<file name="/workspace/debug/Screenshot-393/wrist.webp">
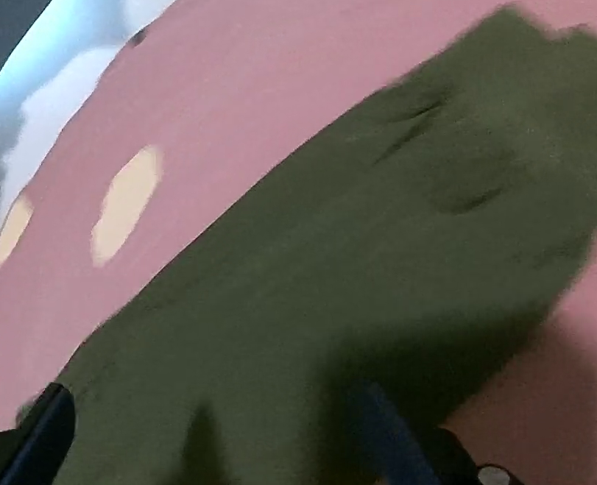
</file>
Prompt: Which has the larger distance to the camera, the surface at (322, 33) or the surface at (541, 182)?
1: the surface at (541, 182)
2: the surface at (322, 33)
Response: 2

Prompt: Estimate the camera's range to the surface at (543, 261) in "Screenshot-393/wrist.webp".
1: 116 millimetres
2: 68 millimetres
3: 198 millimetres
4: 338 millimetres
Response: 1

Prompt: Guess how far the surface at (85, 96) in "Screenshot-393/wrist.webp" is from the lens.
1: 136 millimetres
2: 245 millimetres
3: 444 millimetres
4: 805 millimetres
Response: 4

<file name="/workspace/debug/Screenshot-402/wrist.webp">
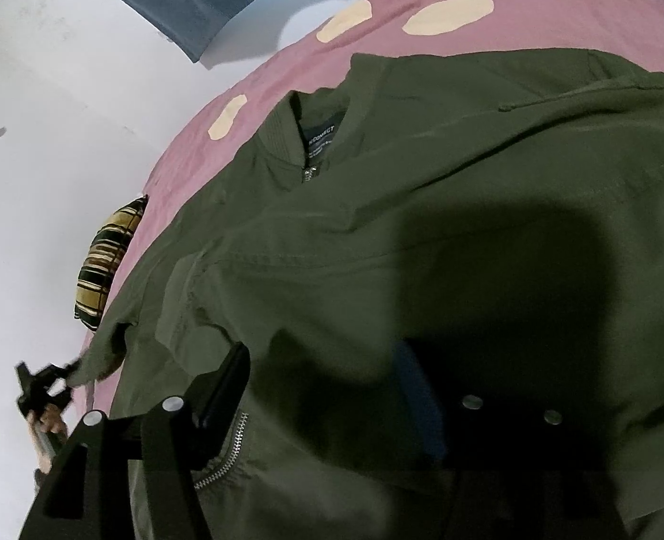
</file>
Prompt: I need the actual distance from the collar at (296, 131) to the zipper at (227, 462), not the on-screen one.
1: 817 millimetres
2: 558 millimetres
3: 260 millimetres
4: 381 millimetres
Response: 3

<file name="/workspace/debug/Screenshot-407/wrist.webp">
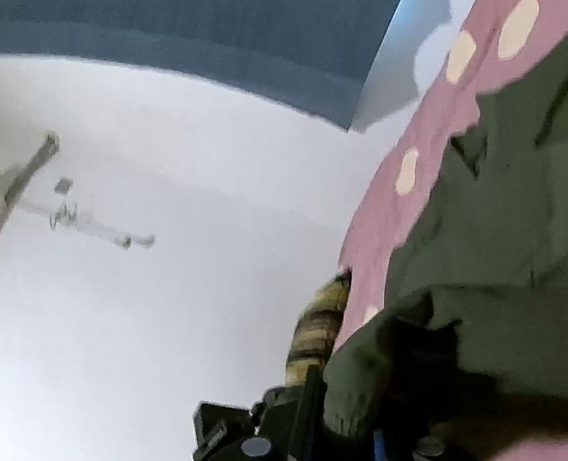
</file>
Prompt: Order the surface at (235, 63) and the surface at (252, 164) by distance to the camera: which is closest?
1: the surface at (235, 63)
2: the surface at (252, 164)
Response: 1

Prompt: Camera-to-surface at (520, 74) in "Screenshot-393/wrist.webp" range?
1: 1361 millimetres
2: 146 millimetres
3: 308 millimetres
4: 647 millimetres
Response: 2

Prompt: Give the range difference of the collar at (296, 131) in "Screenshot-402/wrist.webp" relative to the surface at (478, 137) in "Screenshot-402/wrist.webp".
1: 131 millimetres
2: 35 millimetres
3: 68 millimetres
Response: 1

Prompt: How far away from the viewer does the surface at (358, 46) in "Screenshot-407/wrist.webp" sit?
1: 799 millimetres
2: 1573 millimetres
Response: 1

